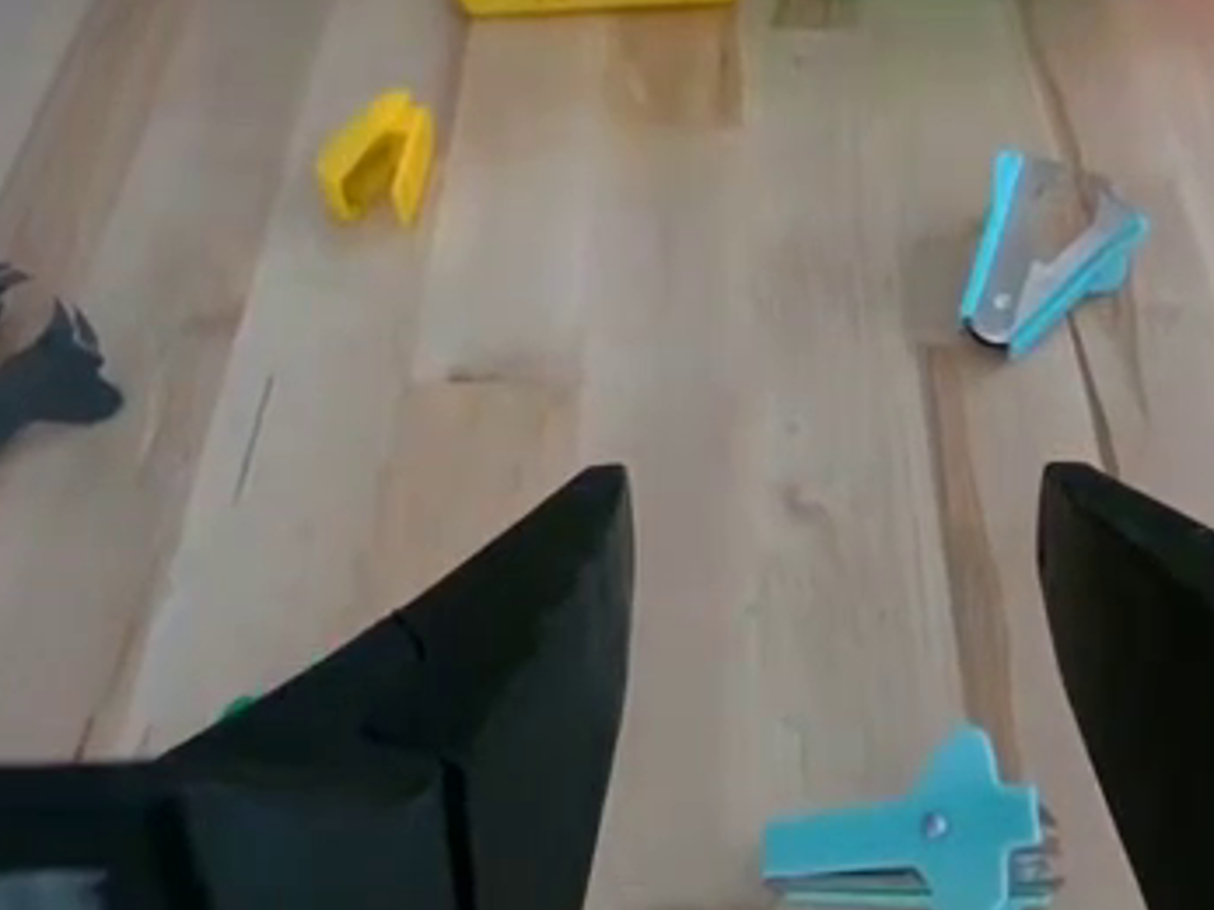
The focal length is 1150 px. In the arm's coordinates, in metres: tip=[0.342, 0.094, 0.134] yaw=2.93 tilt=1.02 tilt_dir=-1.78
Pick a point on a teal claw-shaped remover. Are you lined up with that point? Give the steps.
Teal claw-shaped remover: pixel (925, 848)
Spot straight below the gripper: (817, 847)
Offset right in the image ~ 0.019 m
Offset up in the image ~ -0.002 m
Image right, in the arm's axes = (cos(yaw), sin(yaw)) = (cos(2.93), sin(2.93)) = (-0.978, 0.210)
Image up, in the arm's axes = (-sin(yaw), cos(yaw)) = (-0.210, -0.978)
Move = offset right * image right + offset up * image up = 0.019 * (-0.978, 0.210) + (-0.002) * (-0.210, -0.978) = (-0.018, 0.006) m
Goal = tip + move = (0.342, 0.094) + (-0.018, 0.006) = (0.324, 0.100) m
Length of the move = sqrt((-0.018)**2 + 0.006**2) = 0.019 m
Lined up (within 0.02 m)? 0.019 < 0.02, so yes
